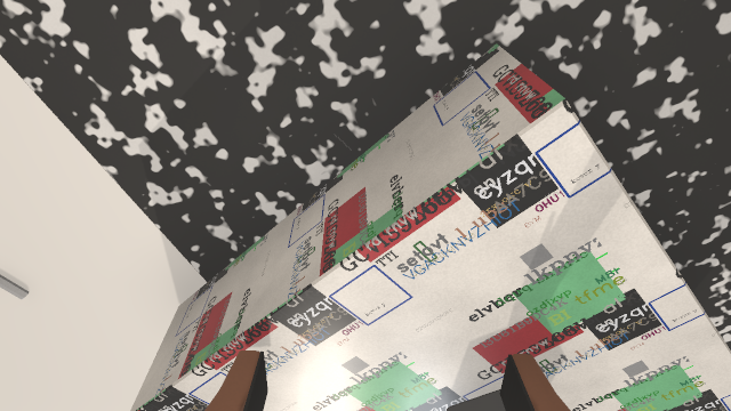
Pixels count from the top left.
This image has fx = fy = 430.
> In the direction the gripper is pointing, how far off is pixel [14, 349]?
~0.076 m
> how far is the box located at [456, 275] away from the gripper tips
~0.044 m
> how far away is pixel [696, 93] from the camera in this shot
~0.172 m
